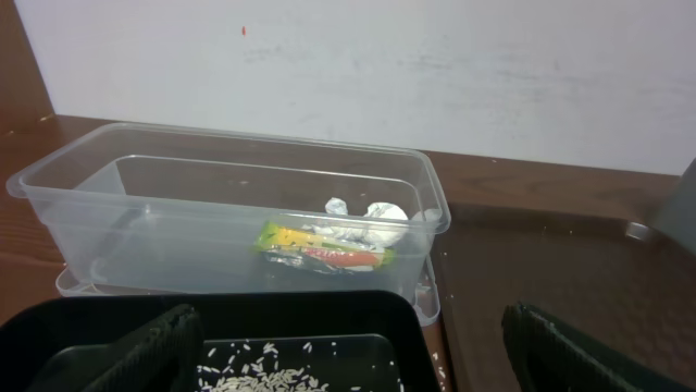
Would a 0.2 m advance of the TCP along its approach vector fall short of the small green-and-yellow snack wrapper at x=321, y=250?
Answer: no
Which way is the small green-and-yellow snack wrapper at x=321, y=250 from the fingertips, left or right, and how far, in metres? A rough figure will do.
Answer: left: 0.02 m
